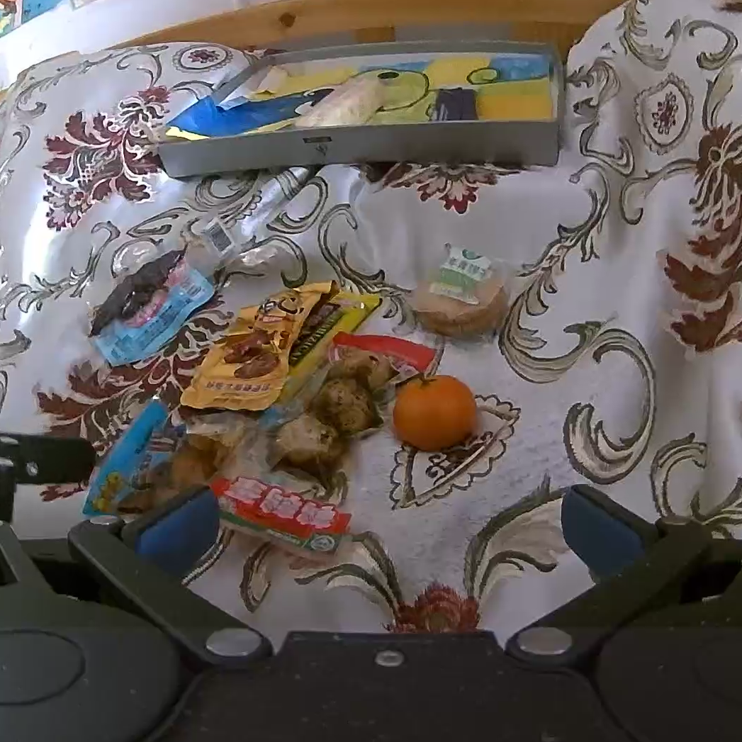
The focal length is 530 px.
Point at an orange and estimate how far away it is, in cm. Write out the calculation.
Location: (433, 415)
Endpoints: (393, 420), (476, 406)
Span in the image = √((476 − 393)² + (420 − 406)²) = 84 px
True span ≈ 3.7 cm
Depth = focal length × true span / span in the image = 530 × 3.7 / 84 = 23.3 cm
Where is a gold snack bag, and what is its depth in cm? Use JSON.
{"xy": [244, 370], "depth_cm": 27.6}
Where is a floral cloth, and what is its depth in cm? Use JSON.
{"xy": [724, 338], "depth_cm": 18.6}
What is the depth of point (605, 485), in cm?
18.9
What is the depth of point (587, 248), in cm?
31.3
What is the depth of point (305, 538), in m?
0.191
